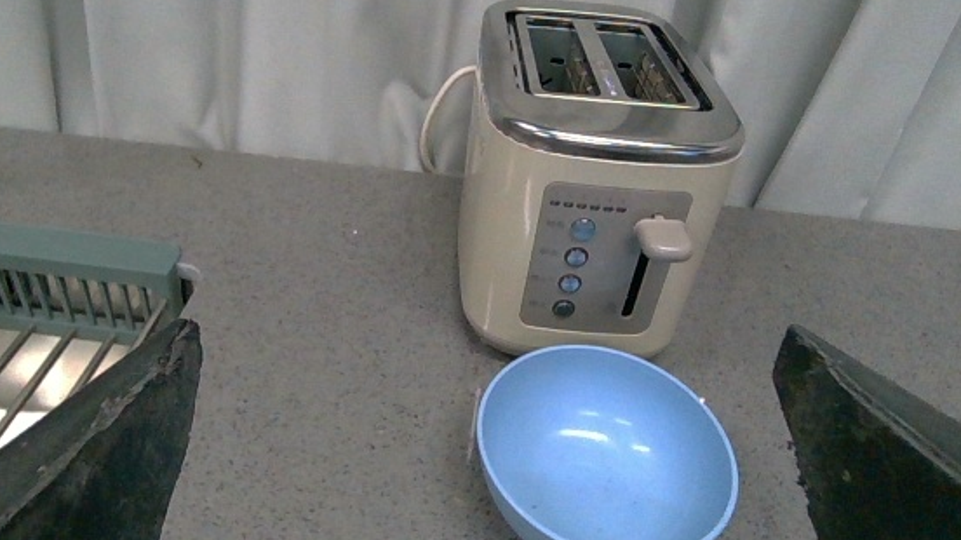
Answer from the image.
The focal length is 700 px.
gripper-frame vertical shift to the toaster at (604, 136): down by 0.084 m
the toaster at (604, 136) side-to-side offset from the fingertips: right by 0.092 m
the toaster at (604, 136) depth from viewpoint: 0.378 m
